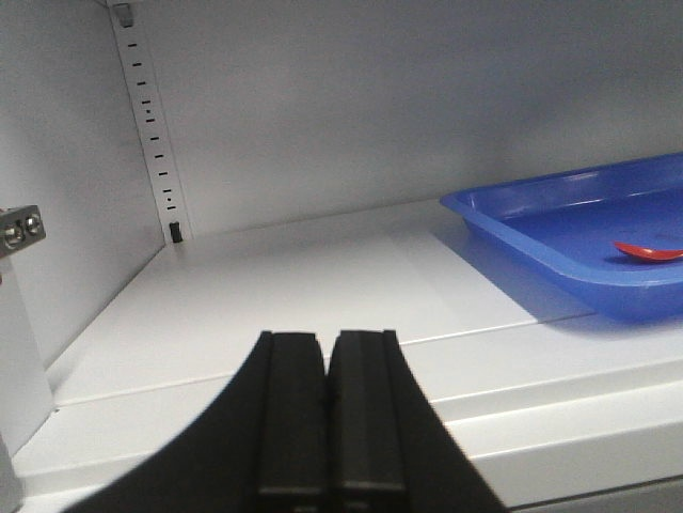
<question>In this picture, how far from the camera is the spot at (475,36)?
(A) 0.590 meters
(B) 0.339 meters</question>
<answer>A</answer>
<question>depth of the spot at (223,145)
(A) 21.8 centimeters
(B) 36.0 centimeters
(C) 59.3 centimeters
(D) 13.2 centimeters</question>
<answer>C</answer>
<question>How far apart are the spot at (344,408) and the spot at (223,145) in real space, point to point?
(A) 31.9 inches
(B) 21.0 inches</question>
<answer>B</answer>
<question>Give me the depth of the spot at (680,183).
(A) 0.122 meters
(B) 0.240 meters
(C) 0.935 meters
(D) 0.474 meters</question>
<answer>D</answer>
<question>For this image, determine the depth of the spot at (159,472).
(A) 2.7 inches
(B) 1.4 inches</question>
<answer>A</answer>
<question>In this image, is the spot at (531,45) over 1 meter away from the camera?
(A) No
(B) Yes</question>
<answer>A</answer>
